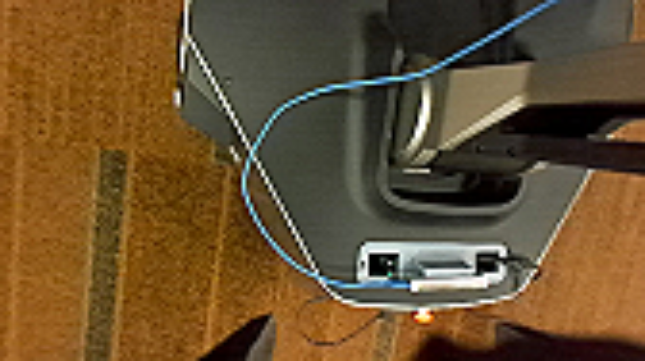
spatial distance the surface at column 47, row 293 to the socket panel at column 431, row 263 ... 70.0 centimetres
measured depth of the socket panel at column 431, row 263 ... 43.9 centimetres
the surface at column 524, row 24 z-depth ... 48.2 centimetres
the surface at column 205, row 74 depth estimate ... 37.3 centimetres
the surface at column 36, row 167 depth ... 61.8 centimetres
